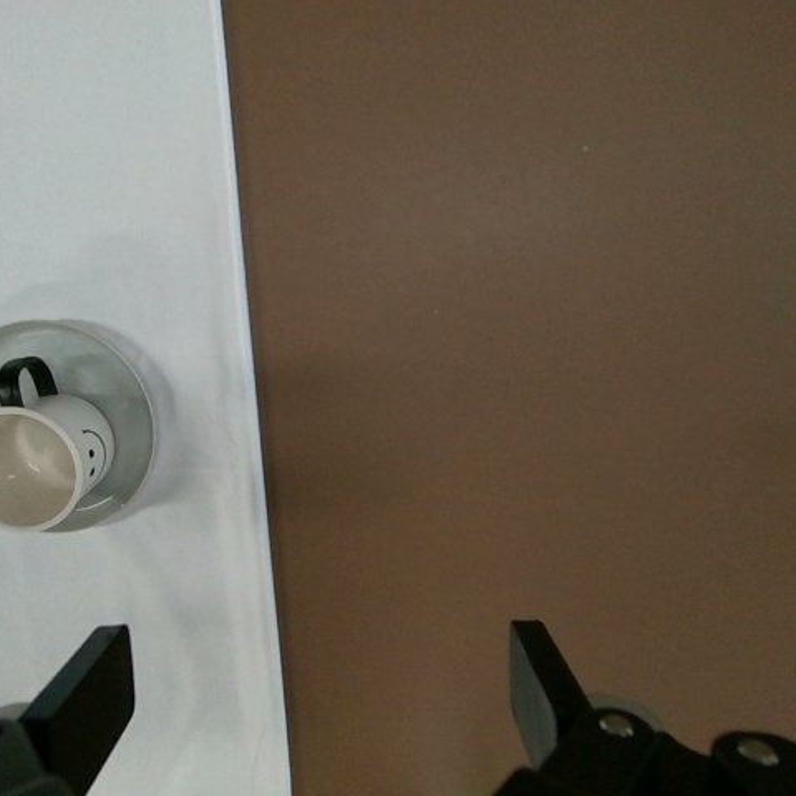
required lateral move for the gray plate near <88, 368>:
Left
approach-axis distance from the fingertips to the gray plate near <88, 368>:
389 mm
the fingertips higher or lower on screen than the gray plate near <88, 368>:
Lower
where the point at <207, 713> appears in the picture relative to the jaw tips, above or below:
Below
